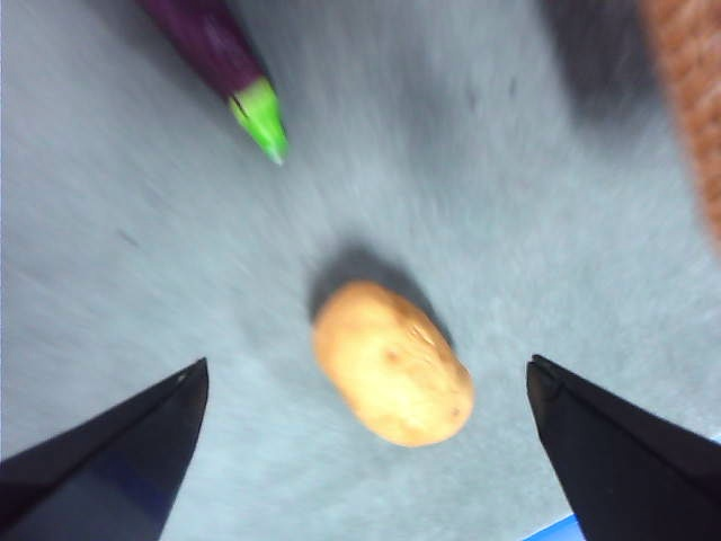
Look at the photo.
Please report the distance between the lens and point (269,254). I need it in m.
0.272 m
What's the camera's distance to the tabletop located at (135,259)? I need it in m.
0.261 m
Quick check: how far is point (629,186) from the large tan-brown oval potato located at (392,363)? I need it in m.
0.184 m
Please compute the straight-line distance between the tabletop located at (135,259) and point (135,224). I need it in m.
0.018 m
